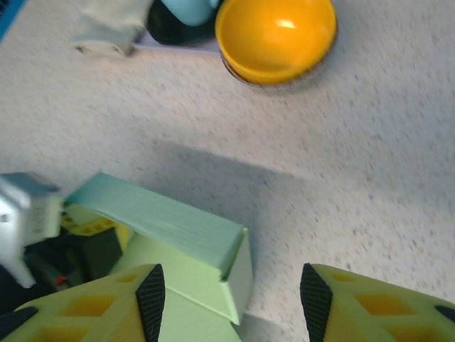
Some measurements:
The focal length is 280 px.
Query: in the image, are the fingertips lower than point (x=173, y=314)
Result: no
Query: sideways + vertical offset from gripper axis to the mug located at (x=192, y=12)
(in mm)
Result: 51 mm left; 102 mm up
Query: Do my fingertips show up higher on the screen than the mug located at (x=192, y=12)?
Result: no
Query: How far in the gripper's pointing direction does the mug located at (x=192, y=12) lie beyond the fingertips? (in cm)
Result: 35.7 cm
